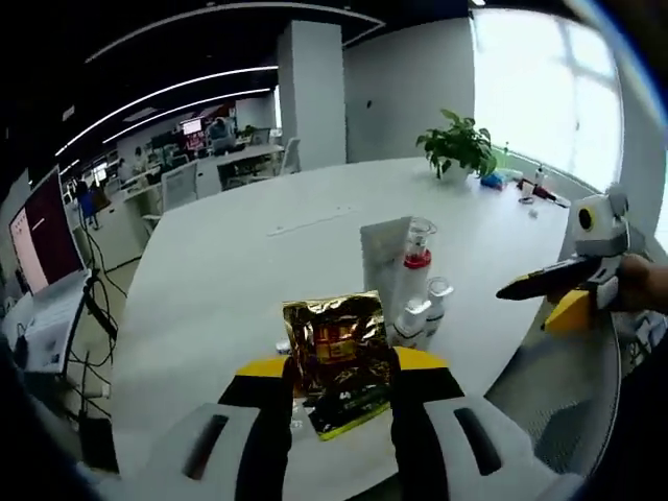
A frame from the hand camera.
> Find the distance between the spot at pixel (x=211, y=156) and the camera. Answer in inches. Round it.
112
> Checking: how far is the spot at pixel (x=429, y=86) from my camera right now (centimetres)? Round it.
200
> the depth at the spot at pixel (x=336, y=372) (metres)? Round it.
0.10
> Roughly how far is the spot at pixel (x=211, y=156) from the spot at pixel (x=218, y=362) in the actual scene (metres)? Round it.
3.59
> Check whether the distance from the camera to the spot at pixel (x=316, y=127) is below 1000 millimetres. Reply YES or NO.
NO
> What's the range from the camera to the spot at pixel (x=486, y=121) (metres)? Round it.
1.67
